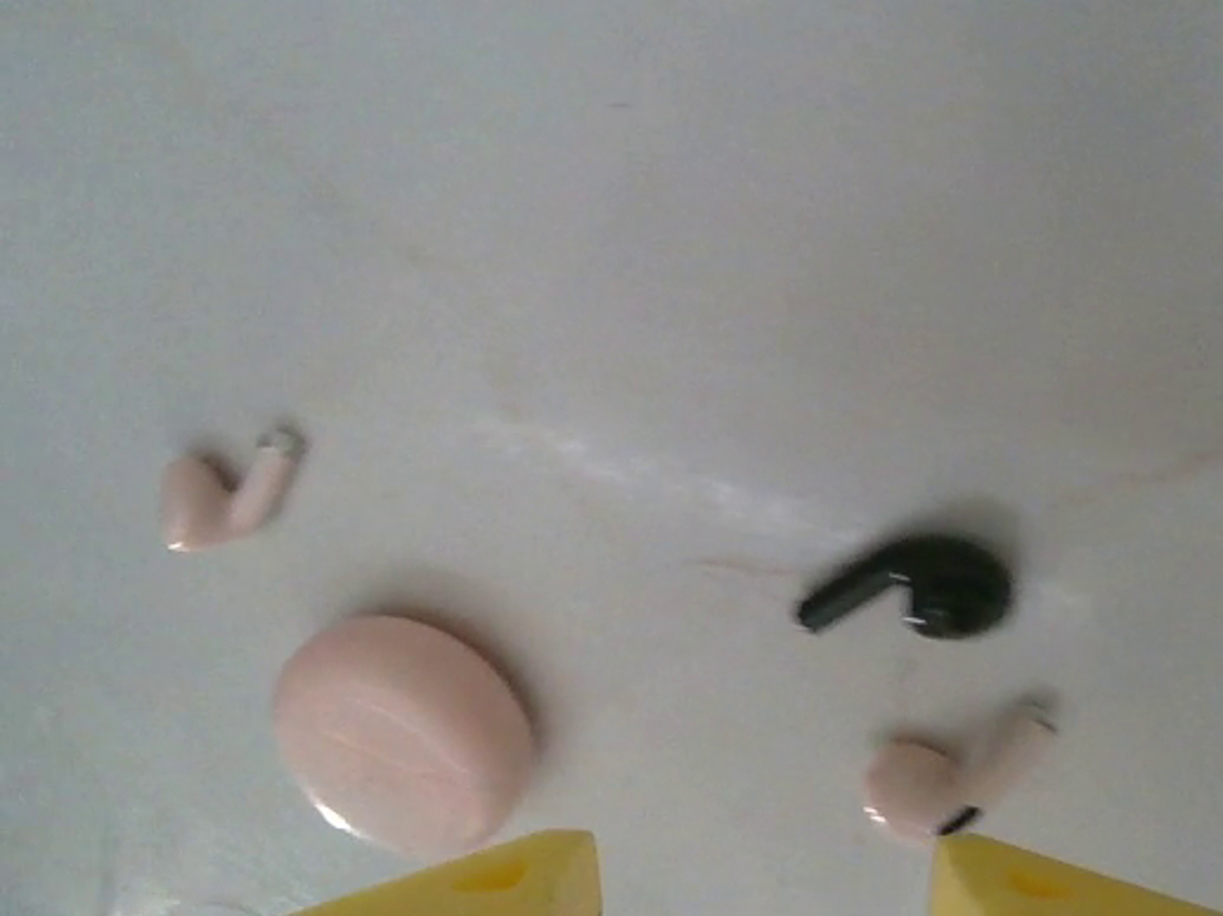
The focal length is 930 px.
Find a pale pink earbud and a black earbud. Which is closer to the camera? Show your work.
Pale pink earbud: at (206, 517), depth ~ 16.4 cm
Black earbud: at (959, 583), depth ~ 12.9 cm
Depths: 12.9 < 16.4
Closer: black earbud
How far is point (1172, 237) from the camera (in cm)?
10.7
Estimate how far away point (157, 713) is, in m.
0.210
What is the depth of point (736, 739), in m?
0.163
